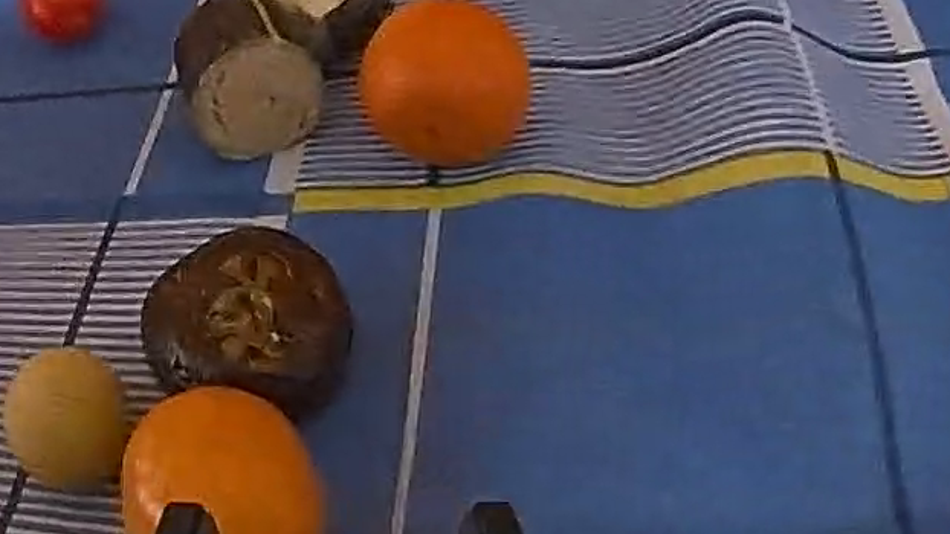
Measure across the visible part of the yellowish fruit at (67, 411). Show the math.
Real size ≈ 2.8 cm
Endpoints: (47, 488), (85, 348)
Size in pixels = √((85 - 47)² + (488 - 348)²) = 145 px
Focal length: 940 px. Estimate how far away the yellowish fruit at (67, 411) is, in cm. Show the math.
Distance from the camera = focal length × real size / size in pixels = 940 × 2.8 / 145 = 18.2 cm
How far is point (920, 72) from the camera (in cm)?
20.5
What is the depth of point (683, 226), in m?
0.189
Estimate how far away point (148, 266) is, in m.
0.217
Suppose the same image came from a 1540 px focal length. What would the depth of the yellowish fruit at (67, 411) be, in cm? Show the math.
Distance from the camera = focal length × real size / size in pixels = 1540 × 2.8 / 145 = 29.7 cm
